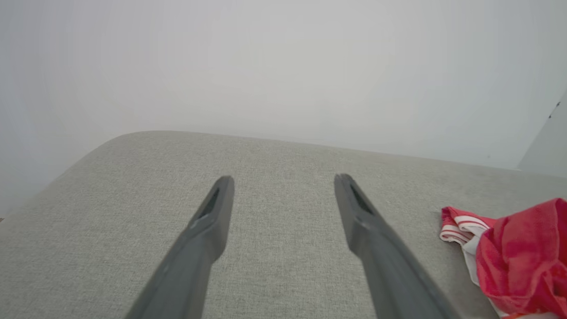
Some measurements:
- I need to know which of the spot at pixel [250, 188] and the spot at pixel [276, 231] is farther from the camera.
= spot at pixel [250, 188]
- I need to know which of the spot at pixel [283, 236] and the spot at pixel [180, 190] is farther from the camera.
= spot at pixel [180, 190]
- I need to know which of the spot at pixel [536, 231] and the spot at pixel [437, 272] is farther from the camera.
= spot at pixel [437, 272]
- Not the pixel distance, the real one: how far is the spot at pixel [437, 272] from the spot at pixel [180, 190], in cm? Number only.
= 28.4
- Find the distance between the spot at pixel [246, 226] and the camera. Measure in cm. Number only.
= 26.4
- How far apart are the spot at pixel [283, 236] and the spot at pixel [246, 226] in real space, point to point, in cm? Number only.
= 4.0
